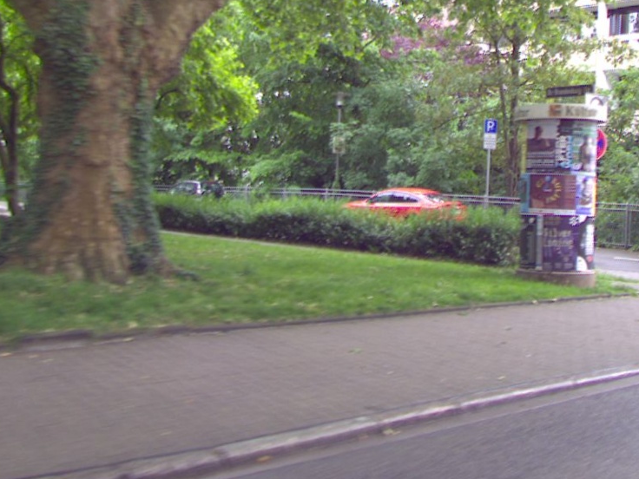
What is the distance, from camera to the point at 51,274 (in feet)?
30.5

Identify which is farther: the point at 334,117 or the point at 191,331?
the point at 334,117

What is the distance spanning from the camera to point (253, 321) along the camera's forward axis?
8811 millimetres

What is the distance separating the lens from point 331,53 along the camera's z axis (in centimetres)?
3315

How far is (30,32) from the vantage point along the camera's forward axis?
9.19m

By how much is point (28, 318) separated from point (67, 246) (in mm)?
1900

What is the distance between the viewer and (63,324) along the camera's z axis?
304 inches

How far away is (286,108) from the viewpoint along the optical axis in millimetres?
36123

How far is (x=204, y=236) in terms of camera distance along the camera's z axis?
21.3 m

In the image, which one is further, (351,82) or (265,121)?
(265,121)

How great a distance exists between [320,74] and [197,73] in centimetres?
1060

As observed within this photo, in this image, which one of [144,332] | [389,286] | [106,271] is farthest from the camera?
[389,286]

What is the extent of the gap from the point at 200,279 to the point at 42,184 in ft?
6.79

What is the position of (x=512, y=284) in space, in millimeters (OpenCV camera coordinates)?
(2776, 618, 12361)

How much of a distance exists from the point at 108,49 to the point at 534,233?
24.2 feet

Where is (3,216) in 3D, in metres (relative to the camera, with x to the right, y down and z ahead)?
(-3.60, -0.25, 9.90)

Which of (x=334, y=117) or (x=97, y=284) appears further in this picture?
(x=334, y=117)

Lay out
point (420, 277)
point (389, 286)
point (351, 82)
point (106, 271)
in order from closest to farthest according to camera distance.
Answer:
point (106, 271)
point (389, 286)
point (420, 277)
point (351, 82)

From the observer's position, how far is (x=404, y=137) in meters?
32.3

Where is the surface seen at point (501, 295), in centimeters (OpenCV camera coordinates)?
(242, 71, 1144)

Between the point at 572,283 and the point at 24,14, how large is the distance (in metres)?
8.79

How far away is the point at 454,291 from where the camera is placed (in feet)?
37.7

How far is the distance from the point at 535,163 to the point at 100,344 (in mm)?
8342
